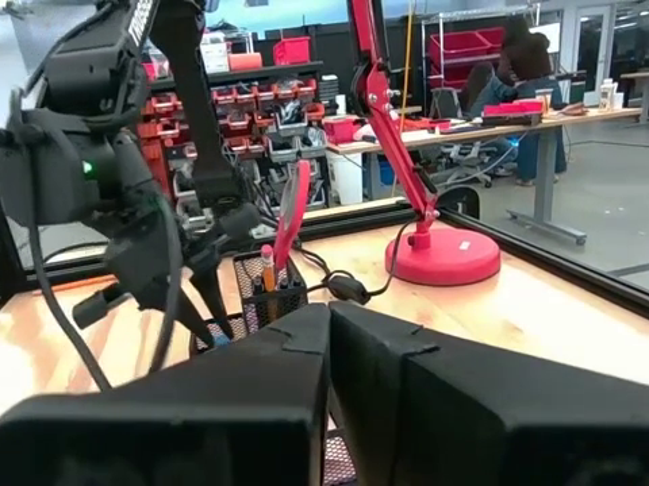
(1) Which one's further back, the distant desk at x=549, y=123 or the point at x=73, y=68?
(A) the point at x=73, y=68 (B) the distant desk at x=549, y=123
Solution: B
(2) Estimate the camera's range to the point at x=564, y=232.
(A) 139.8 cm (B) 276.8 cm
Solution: B
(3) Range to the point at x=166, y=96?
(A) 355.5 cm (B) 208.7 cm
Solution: B
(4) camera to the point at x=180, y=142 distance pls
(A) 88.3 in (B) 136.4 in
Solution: A
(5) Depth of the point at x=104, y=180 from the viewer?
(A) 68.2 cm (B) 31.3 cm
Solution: B
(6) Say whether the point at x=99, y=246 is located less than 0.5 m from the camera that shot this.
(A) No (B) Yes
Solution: A
